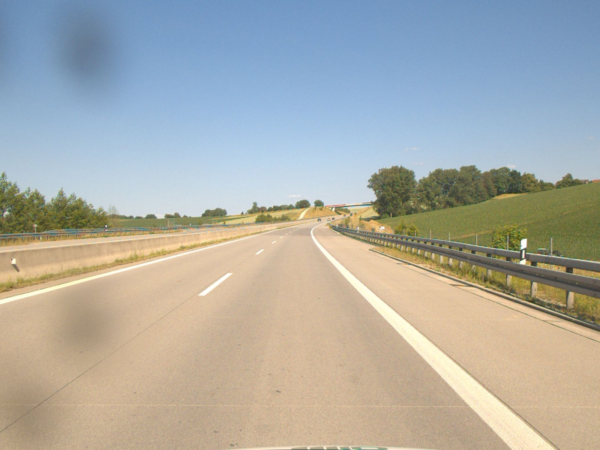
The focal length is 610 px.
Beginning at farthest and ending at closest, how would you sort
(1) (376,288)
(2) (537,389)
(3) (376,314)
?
(1) (376,288) > (3) (376,314) > (2) (537,389)

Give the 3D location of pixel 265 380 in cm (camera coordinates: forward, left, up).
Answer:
(593, 33, -145)

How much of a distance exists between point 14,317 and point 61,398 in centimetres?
507

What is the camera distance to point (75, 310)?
10.6 meters

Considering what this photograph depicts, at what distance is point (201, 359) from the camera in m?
6.88

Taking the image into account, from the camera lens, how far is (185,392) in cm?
556

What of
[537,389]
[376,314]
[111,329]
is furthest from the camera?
[376,314]

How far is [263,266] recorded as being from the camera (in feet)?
71.7

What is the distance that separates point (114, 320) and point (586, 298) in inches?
366

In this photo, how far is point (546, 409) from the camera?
506cm

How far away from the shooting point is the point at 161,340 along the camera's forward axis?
7975 millimetres

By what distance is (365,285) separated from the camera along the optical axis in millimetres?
15281

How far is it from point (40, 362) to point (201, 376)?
196cm

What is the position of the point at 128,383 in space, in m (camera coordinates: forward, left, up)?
(5.80, 1.63, -1.44)

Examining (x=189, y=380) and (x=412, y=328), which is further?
(x=412, y=328)

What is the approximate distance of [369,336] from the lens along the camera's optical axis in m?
8.31

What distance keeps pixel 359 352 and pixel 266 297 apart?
5589 mm

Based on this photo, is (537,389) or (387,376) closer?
(537,389)

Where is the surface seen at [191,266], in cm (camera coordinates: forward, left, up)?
(2120, 381, -140)

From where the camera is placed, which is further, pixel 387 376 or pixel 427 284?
pixel 427 284

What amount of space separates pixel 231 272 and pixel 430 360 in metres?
12.4

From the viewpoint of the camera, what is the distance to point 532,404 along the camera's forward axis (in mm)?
5180

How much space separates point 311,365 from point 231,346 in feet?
4.46
